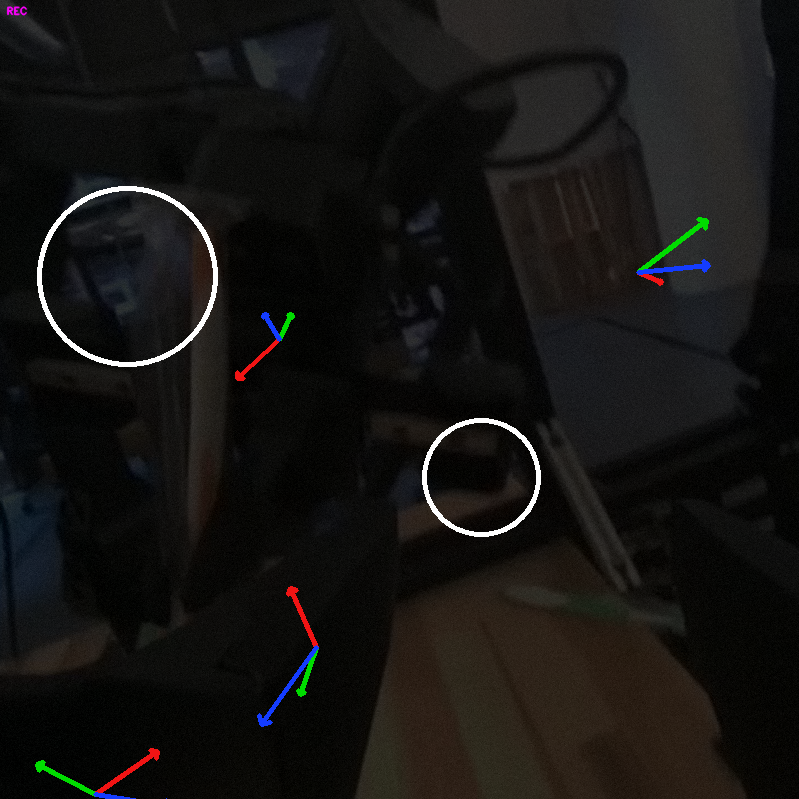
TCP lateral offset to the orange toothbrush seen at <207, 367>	0.090 meters to the left.
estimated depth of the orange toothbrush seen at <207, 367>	0.208 meters.
